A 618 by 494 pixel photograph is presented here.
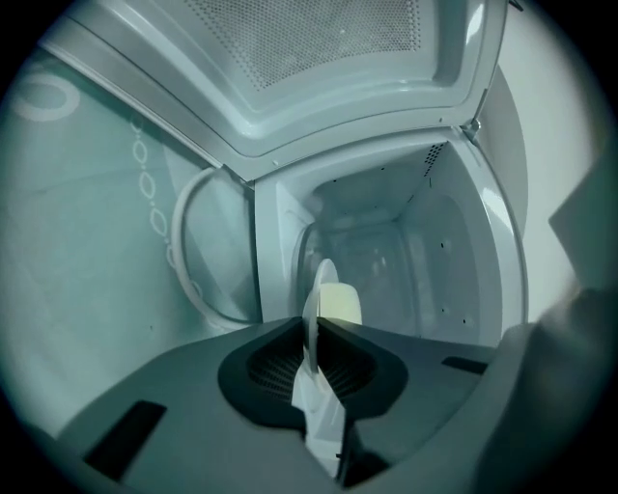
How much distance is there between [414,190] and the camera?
181mm

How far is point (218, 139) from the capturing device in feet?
0.292

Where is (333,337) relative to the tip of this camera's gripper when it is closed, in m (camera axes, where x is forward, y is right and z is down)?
(-0.030, 0.007, 0.002)

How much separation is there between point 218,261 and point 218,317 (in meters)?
0.048

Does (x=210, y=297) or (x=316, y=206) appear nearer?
(x=210, y=297)

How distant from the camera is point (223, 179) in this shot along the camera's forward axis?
0.420 ft

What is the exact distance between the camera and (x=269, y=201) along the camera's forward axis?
14.3 cm

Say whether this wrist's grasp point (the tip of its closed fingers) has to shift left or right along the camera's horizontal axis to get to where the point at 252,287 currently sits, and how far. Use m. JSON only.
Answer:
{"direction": "left", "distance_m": 0.068}

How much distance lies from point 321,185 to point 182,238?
0.148m

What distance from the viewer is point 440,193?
139 millimetres

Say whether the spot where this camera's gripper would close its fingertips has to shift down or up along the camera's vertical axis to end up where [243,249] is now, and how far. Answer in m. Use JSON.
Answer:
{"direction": "up", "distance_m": 0.051}

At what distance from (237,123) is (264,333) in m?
0.145

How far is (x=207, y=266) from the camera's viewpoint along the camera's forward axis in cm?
10.4

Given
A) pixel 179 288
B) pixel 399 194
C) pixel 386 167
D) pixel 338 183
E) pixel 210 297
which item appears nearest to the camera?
pixel 179 288

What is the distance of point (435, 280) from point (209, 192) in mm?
347

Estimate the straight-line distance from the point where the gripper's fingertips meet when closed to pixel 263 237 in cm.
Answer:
8.8

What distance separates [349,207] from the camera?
0.282 m

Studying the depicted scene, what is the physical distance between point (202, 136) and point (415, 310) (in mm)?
435

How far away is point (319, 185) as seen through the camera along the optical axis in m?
0.162

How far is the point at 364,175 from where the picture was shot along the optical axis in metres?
0.152

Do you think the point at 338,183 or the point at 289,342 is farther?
the point at 338,183

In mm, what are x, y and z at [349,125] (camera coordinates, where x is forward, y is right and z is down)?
(93, 31, -96)

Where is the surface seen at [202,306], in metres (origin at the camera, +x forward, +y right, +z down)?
(0.092, -0.081, 0.045)

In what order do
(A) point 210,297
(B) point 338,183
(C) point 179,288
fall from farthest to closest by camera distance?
(B) point 338,183
(A) point 210,297
(C) point 179,288

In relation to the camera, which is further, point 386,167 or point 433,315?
point 433,315

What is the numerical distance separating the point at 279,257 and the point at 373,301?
0.298 m

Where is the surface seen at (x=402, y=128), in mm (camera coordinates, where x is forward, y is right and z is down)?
(91, 79, -100)
